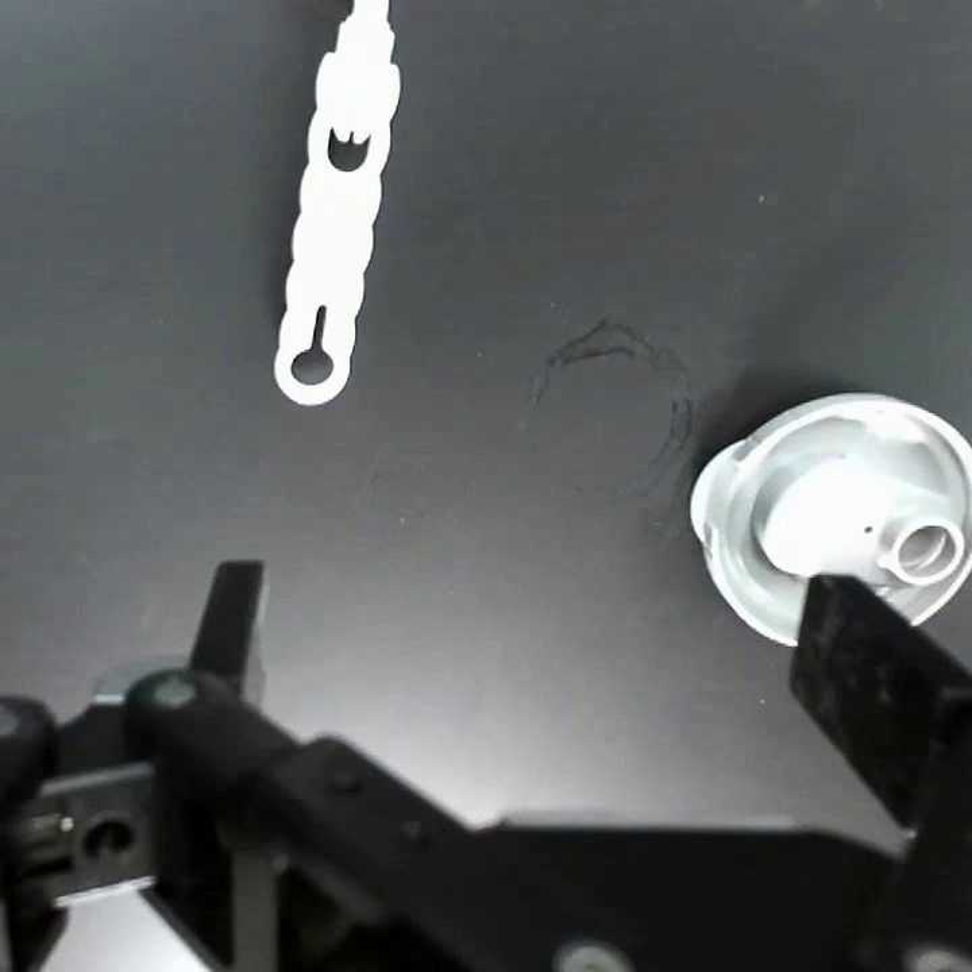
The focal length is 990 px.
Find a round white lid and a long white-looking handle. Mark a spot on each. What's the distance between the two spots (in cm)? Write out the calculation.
Round white lid: at (871, 498), depth ~ 32.3 cm
Long white-looking handle: at (331, 231), depth ~ 28.1 cm
Gap across the image ~ 19.1 cm
Depth gap = 32.3 - 28.1 = 4.2 cm
Total distance = sqrt(gap across the image**2 + depth gap**2) = sqrt(19.1**2 + 4.2**2) = 19.6 cm
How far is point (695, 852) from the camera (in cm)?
9.3
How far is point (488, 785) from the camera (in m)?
0.368
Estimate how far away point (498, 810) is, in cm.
37.3
